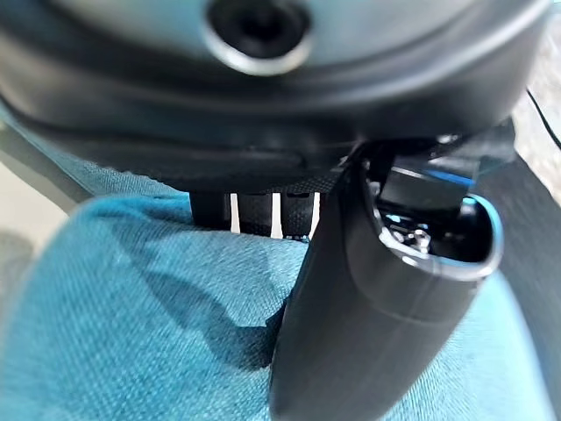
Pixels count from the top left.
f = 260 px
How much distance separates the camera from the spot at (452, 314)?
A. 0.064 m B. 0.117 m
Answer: A.
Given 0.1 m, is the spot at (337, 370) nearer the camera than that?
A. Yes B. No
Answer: A.
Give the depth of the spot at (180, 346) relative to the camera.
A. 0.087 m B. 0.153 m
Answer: A.
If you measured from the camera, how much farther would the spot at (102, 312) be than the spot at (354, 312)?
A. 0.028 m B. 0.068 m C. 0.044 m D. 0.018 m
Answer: A.
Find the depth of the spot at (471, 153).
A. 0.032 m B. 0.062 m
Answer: B.
